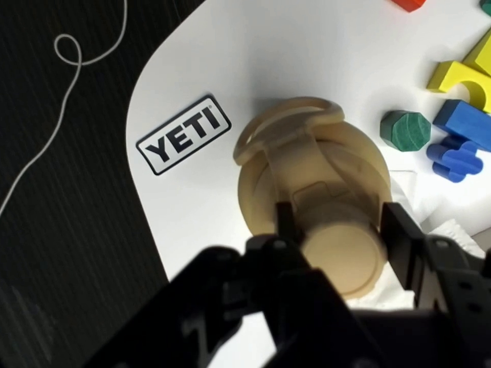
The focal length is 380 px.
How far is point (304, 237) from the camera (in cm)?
15.6
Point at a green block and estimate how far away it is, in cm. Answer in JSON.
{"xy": [404, 124], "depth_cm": 36.4}
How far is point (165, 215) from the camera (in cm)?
43.5
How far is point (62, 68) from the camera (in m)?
1.20
